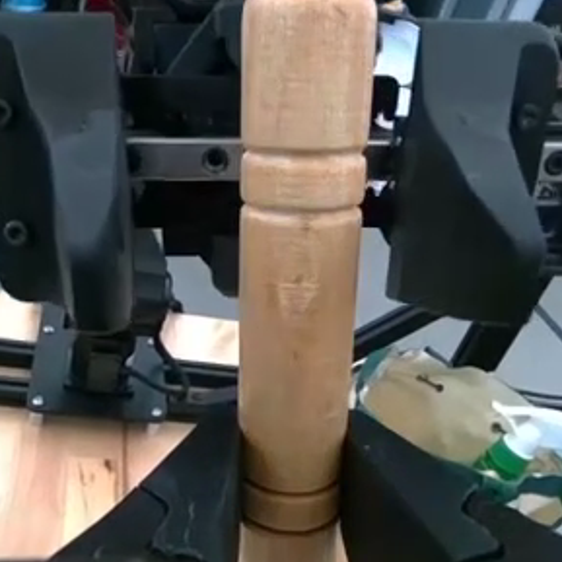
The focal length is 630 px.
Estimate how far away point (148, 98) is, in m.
0.145
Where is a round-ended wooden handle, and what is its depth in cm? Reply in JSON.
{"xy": [308, 37], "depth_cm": 7.4}
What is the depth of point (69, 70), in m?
0.116
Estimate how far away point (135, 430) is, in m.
0.592
